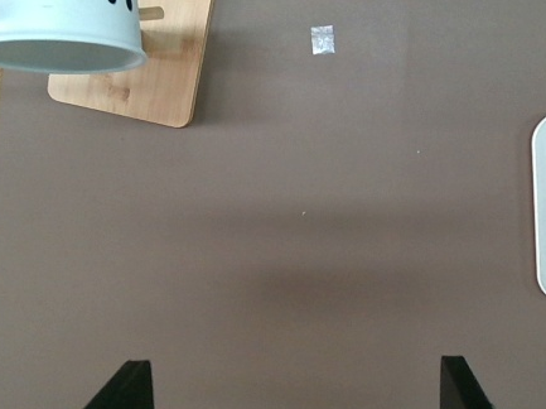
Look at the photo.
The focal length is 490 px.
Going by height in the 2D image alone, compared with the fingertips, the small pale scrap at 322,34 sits higher.
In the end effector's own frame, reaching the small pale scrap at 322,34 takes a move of 0.0 centimetres to the right, 19.3 centimetres up and 38.7 centimetres forward.
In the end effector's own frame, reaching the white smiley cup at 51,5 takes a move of 13.5 centimetres to the left, 14.7 centimetres up and 10.0 centimetres forward.
